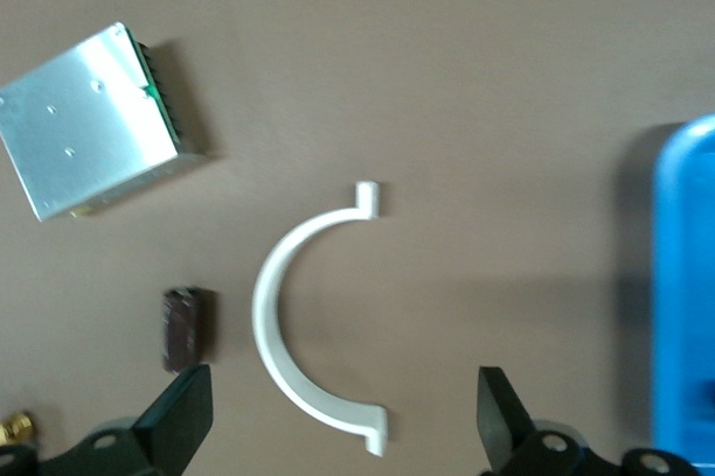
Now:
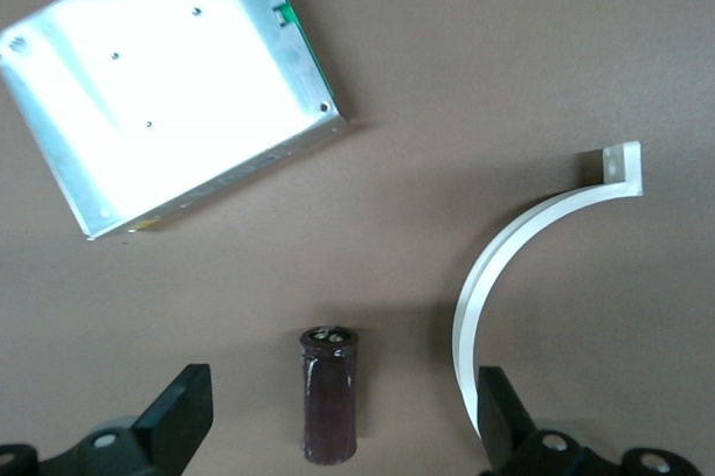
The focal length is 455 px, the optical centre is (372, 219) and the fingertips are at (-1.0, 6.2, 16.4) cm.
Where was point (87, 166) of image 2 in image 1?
[37, 175]
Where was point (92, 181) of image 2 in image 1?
[40, 184]
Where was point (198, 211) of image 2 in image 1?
[116, 205]
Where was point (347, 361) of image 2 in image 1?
[190, 309]
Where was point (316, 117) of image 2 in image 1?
[165, 155]
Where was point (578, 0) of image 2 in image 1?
[349, 79]
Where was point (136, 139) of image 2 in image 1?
[64, 161]
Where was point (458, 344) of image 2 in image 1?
[253, 305]
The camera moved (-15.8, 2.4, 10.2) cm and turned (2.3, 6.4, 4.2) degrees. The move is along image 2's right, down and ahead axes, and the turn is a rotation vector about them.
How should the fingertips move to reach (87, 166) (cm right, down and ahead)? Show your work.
In image 1: (37, 175)
Lens distortion: small
Without the rotation = (37, 175) rotated by (-2.3, -6.4, -4.2) degrees = (-50, 219)
Parallax in x = -50 − 87 = -137 px
Pixels from centre = -50 − 372 = -422 px
Depth = (focal length × move right − pixels from centre × move ahead) ÷ parallax = (455 × (-15.8) − (-422) × 10.2) ÷ (-137) = (-7189 − (-4304.4)) ÷ (-137) = -2884.6 ÷ (-137) = 21.1 cm
Right of the camera ≈ -13.4 cm
Down from the camera ≈ -2.5 cm
From the fingertips = (right, down, depth) − fingertips = (-13.4, -2.5, 21.1) − (-1.0, 6.2, 16.4) = (-12.4, -8.7, 4.7) cm
Between the fingers? no
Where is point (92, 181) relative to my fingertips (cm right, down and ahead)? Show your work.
In image 1: (40, 184)
Lens distortion: small
Without the rotation = (40, 184) rotated by (-2.3, -6.4, -4.2) degrees = (-46, 229)
Parallax in x = -46 − 92 = -138 px
Pixels from centre = -46 − 372 = -418 px
Depth = (focal length × move right − pixels from centre × move ahead) ÷ parallax = (455 × (-15.8) − (-418) × 10.2) ÷ (-138) = (-7189 − (-4263.6)) ÷ (-138) = -2925.4 ÷ (-138) = 21.2 cm
Right of the camera ≈ -13.2 cm
Down from the camera ≈ -1.8 cm
From the fingertips = (right, down, depth) − fingertips = (-13.2, -1.8, 21.2) − (-1.0, 6.2, 16.4) = (-12.2, -8.0, 4.8) cm
Between the fingers? no
